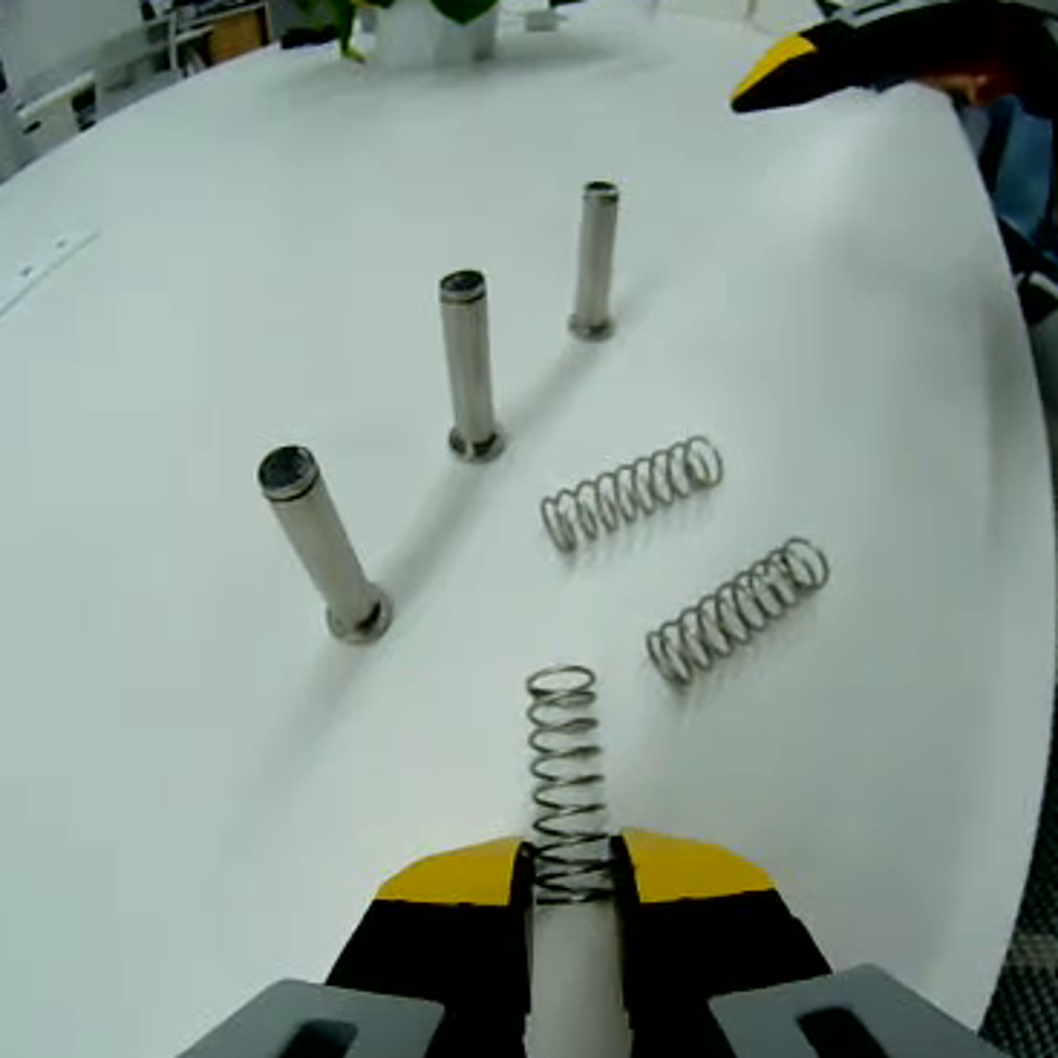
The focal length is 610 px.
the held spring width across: 1.6 cm
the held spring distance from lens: 13.4 cm
